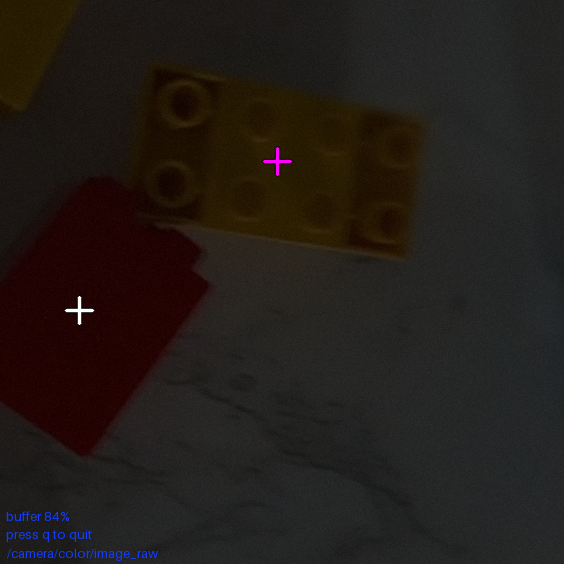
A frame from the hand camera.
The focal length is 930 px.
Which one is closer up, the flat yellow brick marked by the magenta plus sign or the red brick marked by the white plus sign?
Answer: the red brick
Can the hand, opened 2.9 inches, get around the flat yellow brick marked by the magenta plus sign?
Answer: yes
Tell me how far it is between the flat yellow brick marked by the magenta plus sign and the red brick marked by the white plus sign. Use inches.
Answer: 2.0 inches
